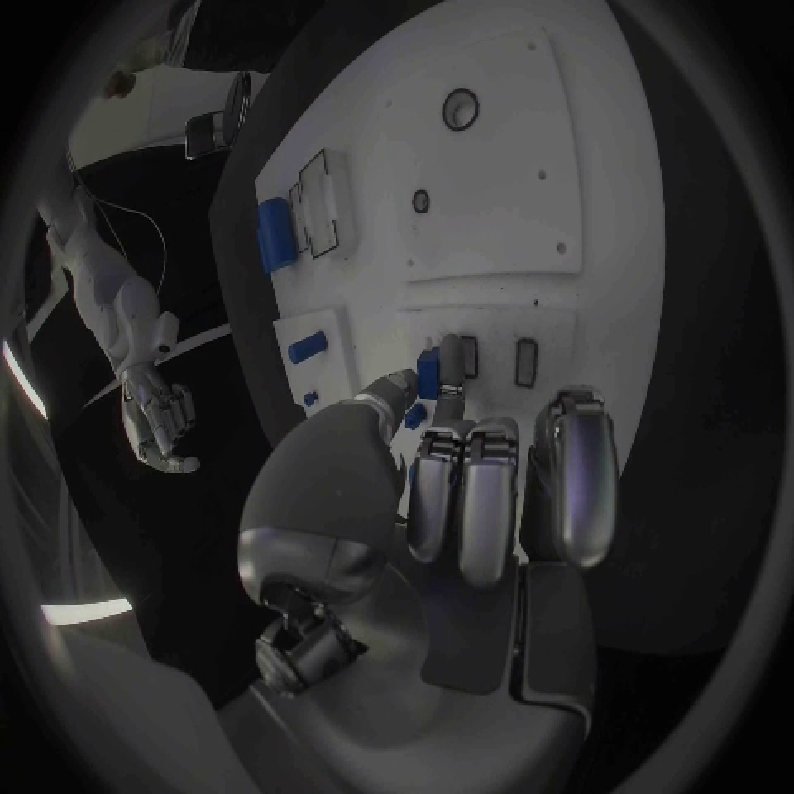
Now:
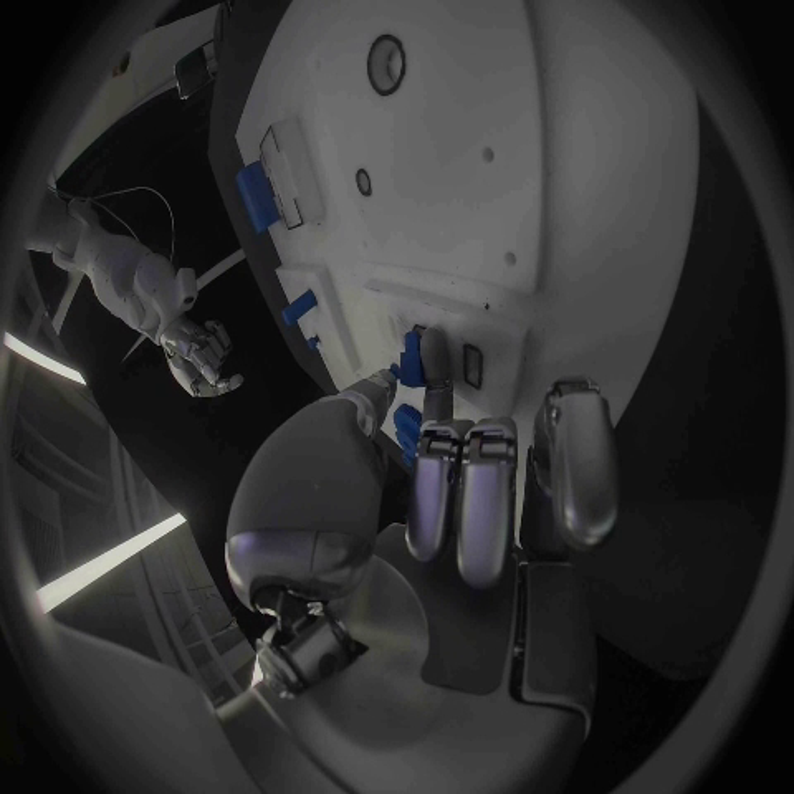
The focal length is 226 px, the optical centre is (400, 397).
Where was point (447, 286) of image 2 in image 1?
[496, 294]
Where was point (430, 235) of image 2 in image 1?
[490, 240]
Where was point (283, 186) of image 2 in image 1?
[317, 212]
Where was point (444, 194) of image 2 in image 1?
[505, 204]
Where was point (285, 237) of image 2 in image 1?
[293, 284]
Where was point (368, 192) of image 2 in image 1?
[424, 210]
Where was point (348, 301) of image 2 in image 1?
[366, 342]
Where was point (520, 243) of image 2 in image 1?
[567, 235]
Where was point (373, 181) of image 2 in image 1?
[431, 200]
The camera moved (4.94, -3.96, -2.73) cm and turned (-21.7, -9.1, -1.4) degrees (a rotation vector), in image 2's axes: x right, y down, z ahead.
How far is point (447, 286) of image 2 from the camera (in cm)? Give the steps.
Match in image 1: (496, 294)
Lens distortion: too large to triangulate
Depth ≈ 11.1 cm
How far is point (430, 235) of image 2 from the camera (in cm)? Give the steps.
Match in image 1: (490, 240)
Lens distortion: too large to triangulate
Depth ≈ 9.0 cm
